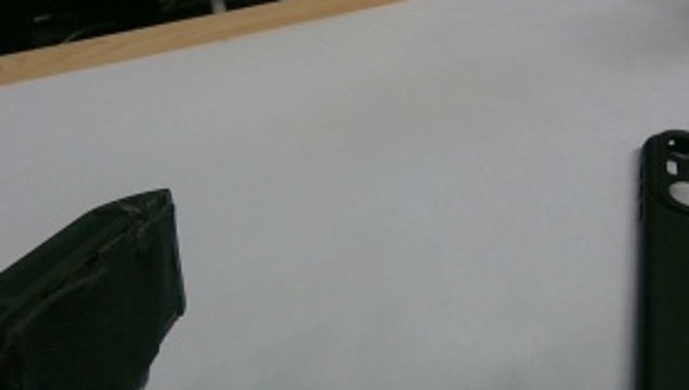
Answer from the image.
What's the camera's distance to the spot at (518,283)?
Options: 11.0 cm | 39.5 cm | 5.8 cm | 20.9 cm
20.9 cm
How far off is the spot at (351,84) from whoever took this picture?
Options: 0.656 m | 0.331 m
0.331 m
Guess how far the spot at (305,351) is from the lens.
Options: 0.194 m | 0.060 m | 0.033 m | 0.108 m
0.194 m
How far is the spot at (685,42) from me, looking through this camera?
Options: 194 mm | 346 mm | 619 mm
346 mm
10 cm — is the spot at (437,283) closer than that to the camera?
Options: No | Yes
No
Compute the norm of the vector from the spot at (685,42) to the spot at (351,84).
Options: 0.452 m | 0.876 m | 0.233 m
0.233 m
